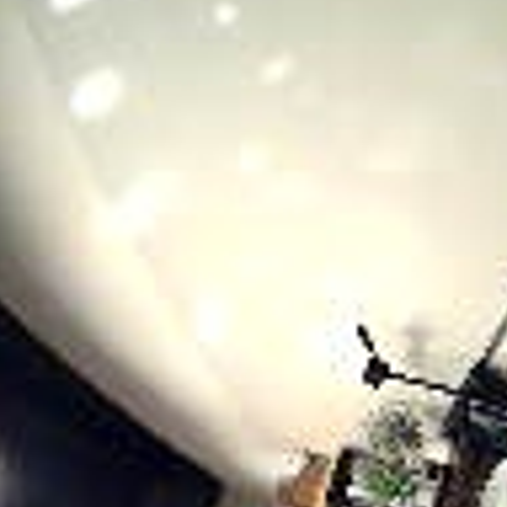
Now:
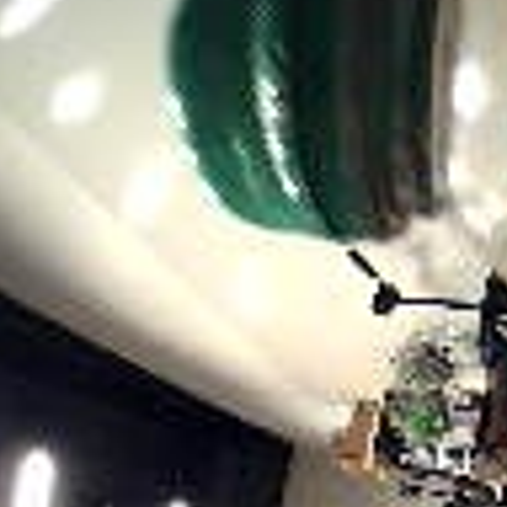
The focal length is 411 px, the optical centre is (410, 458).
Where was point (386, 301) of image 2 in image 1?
[377, 374]
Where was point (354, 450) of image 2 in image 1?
[302, 501]
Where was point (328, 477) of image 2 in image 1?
out of view
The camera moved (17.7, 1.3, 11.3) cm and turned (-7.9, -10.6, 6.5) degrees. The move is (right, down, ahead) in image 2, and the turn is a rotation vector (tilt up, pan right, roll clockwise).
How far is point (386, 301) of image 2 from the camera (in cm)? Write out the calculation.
Match in image 1: (377, 374)
Lens distortion: too large to triangulate
Depth ≈ 126.4 cm
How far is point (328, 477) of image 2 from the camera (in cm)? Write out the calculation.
Match in image 1: out of view, so can't triangulate
Depth ≈ 670.5 cm
